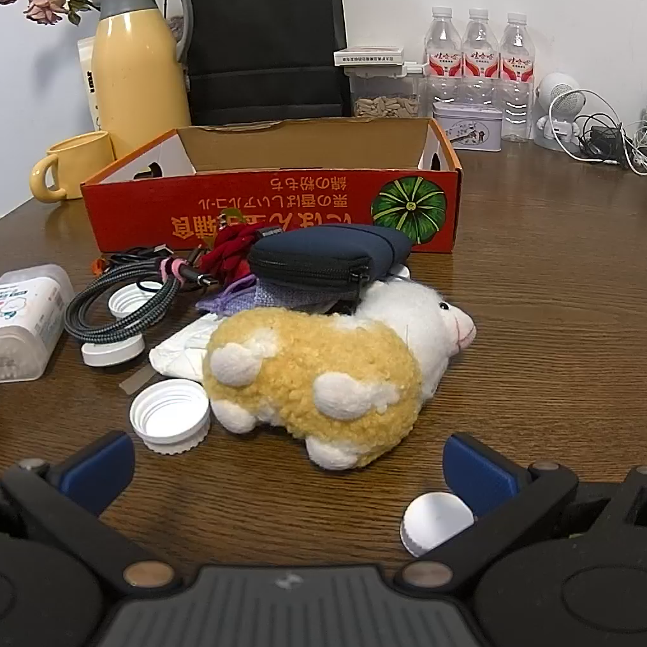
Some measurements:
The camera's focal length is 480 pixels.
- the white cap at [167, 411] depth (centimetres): 22.5
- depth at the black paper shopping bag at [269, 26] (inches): 24.7
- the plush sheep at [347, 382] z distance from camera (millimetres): 175
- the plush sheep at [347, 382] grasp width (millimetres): 65
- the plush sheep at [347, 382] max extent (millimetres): 117
